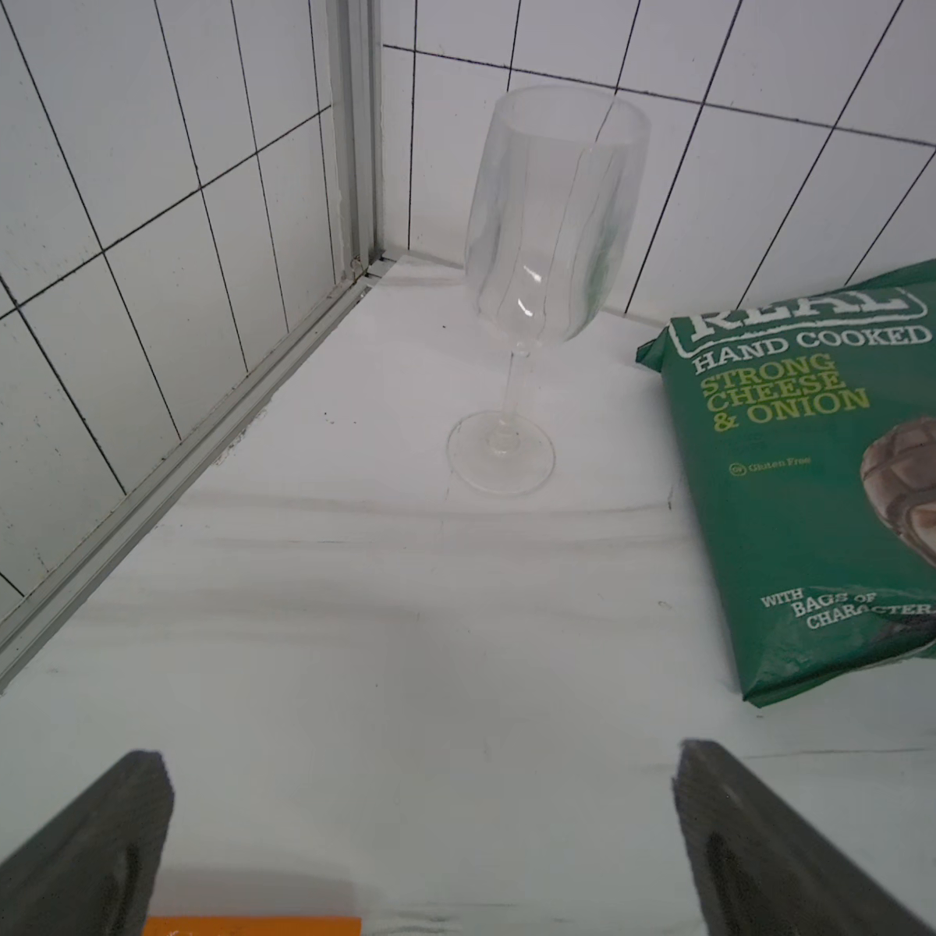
I want to know the distance between the gripper fingertips and the dark green crisp bag at pixel column 891, row 503. Don't use digits.
Answer: twenty-eight centimetres
